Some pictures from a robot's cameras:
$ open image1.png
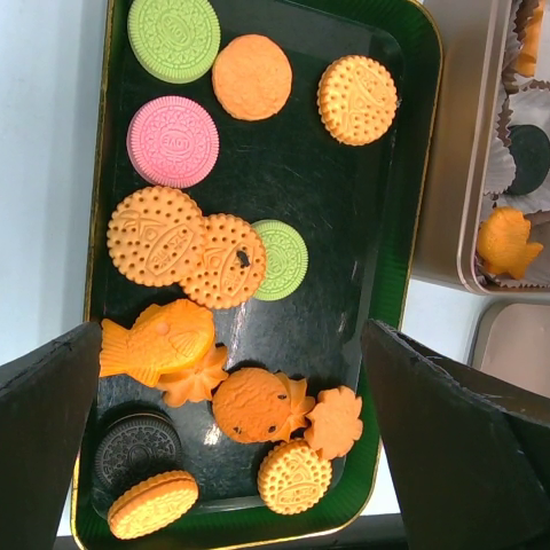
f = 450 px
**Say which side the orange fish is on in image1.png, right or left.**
left

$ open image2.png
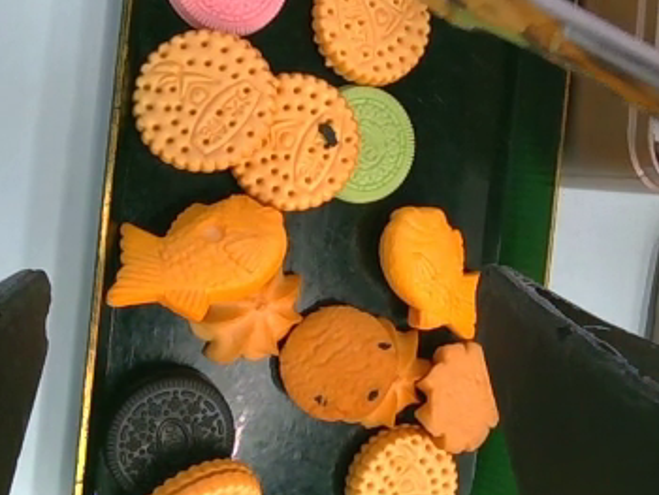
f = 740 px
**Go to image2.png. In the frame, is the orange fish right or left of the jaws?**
left

